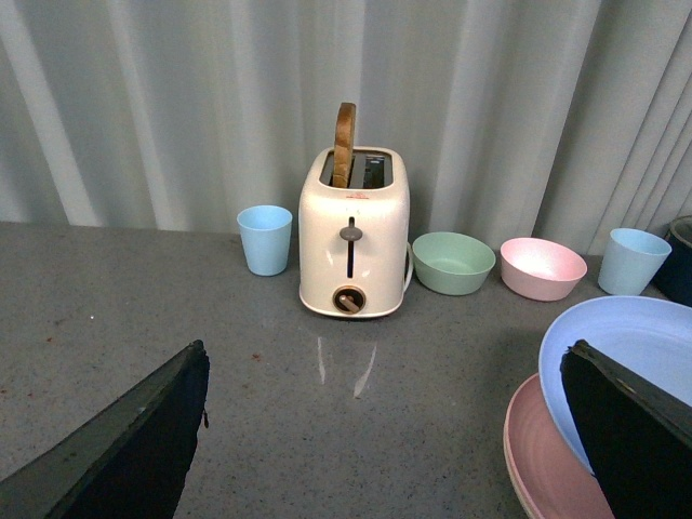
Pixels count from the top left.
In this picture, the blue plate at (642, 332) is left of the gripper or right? right
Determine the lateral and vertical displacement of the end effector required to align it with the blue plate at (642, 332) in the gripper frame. right: 27.5 centimetres, down: 19.0 centimetres
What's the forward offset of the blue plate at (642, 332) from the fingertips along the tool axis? 24.4 centimetres
